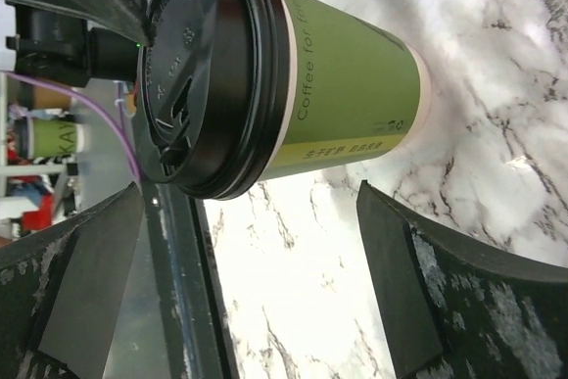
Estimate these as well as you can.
Taken left-right from the claw, the black lid seen at 214,74 is located 0.7 cm left.
Judging by eye, the black lid seen at 214,74 is 10.6 cm from the camera.
